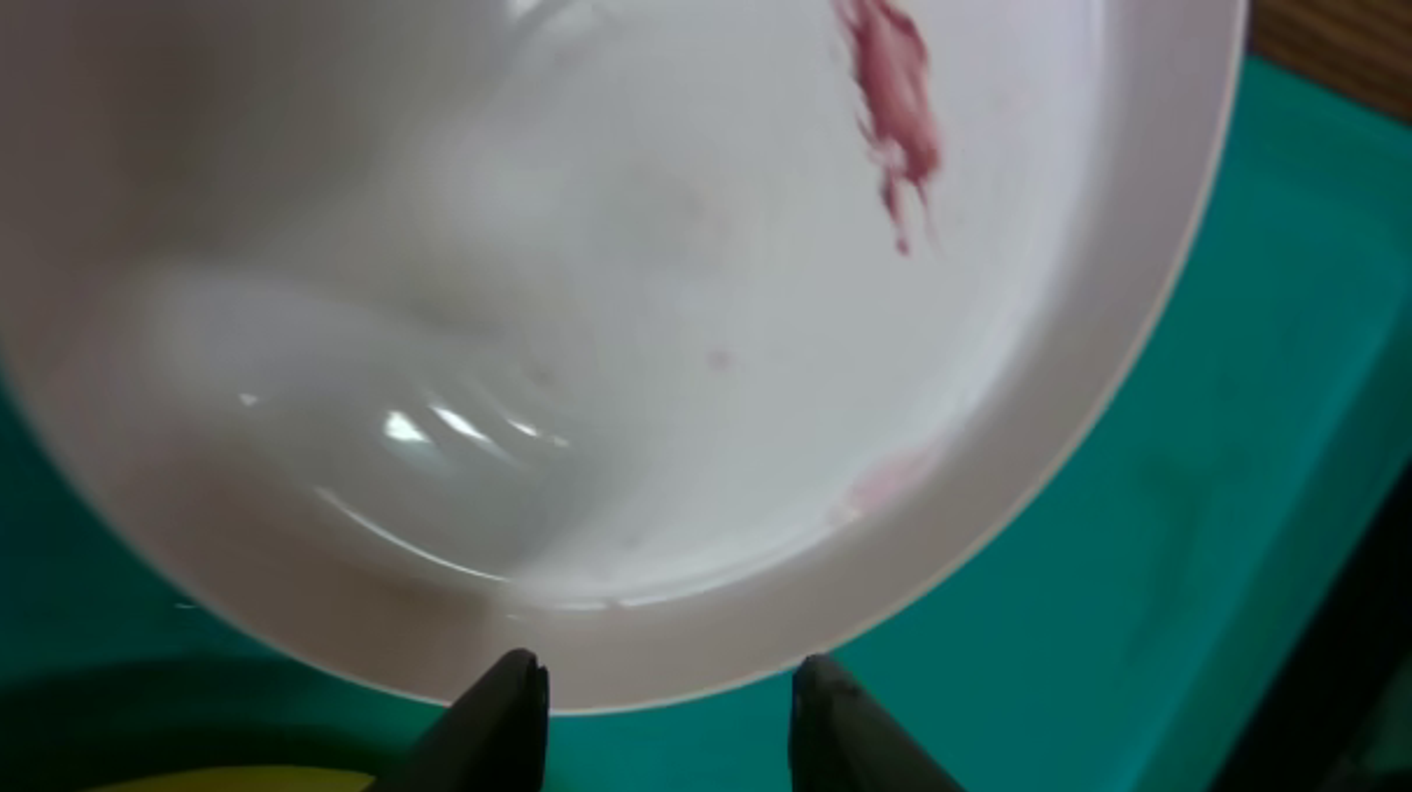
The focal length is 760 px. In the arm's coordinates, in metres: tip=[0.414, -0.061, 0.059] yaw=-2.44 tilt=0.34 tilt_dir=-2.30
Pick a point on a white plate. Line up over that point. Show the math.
White plate: pixel (623, 350)
Where the gripper would land: (566, 483)
Error right in the picture ≈ 0.012 m
Error up in the picture ≈ 0.025 m
Picture right, in the arm's axes = (cos(yaw), sin(yaw)) = (cos(-2.44), sin(-2.44)) = (-0.764, -0.645)
Picture up, in the arm's axes = (-sin(yaw), cos(yaw)) = (0.645, -0.764)
Move = error right * picture right + error up * picture up = 0.012 * (-0.764, -0.645) + 0.025 * (0.645, -0.764) = (0.007, -0.027) m
New position = tip + move = (0.414, -0.061) + (0.007, -0.027) = (0.421, -0.088) m
Length of the move = sqrt(0.007^2 + (-0.027)^2) = 0.028 m
Lined up to begin with (within 0.02 m)? 0.028 >= 0.02, so no
